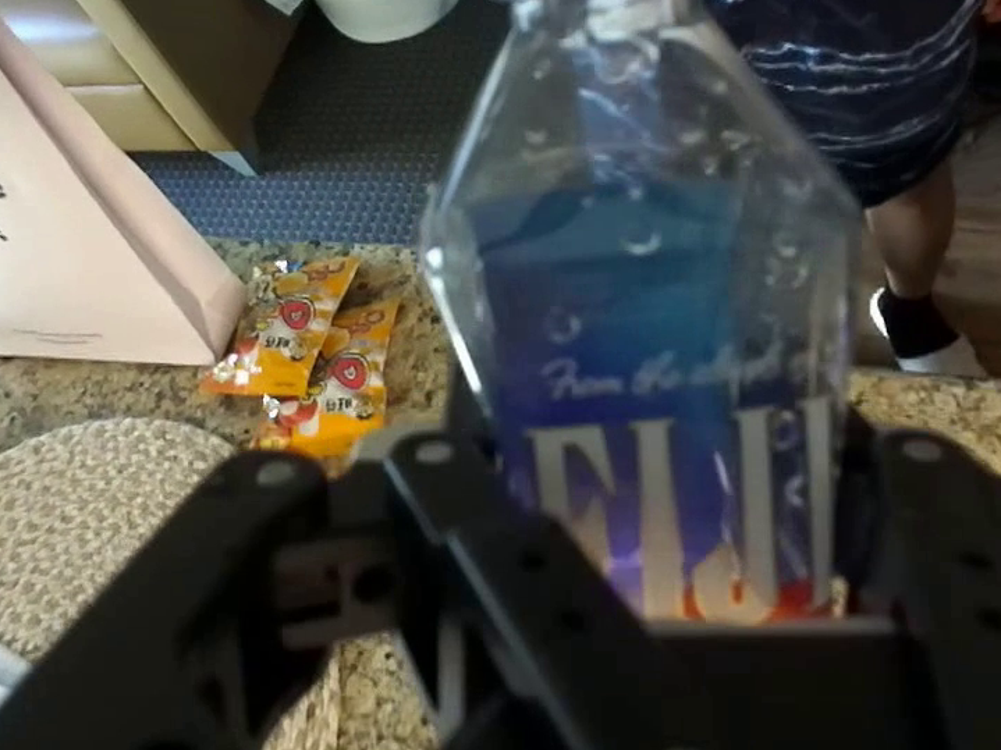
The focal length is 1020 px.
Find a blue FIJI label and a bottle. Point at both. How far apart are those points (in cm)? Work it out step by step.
Blue FIJI label: at (664, 440), depth ≈ 13.0 cm
Bottle: at (639, 227), depth ≈ 12.6 cm
Difference in the image plane ≈ 2.7 cm
Depth difference = 13.0 - 12.6 = 0.4 cm
Distance = √(difference in the image plane² + depth difference²) = √(2.7² + 0.4²) = 2.7 cm
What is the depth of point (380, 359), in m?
0.615
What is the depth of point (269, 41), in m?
2.244
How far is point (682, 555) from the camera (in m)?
0.133
